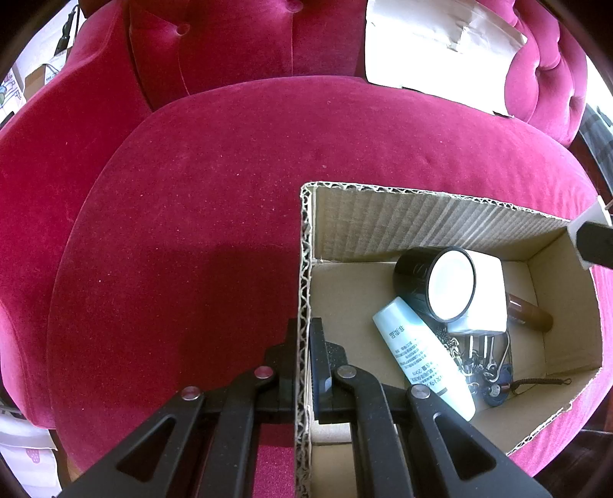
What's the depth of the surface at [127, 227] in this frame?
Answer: 6.5 in
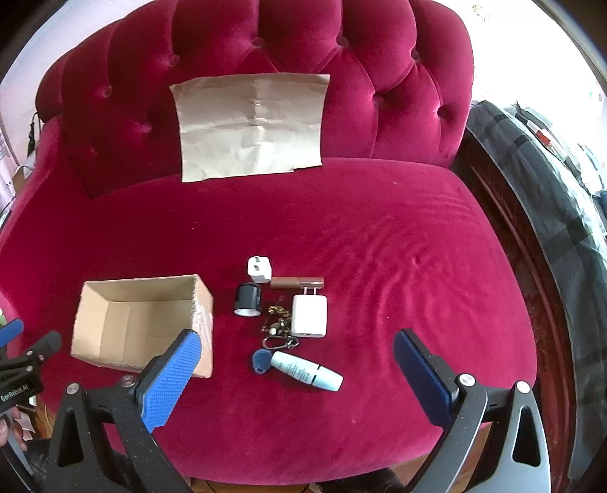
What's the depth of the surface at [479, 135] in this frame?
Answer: 20.4 in
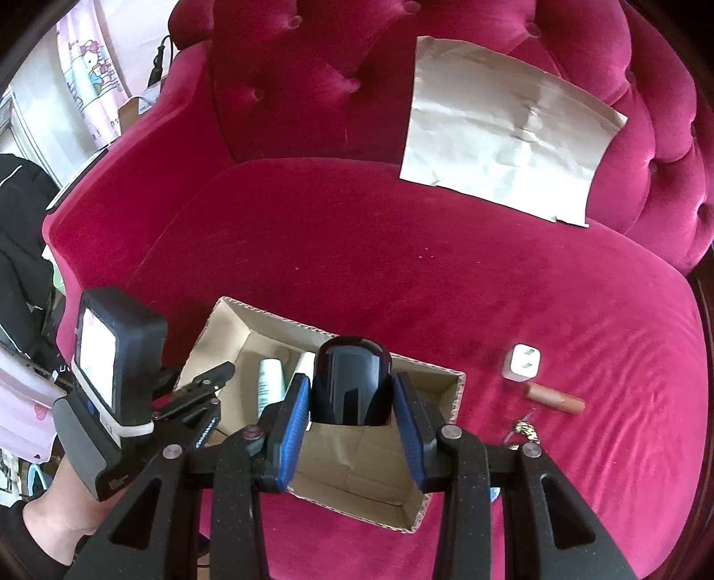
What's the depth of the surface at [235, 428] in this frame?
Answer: 8.9 in
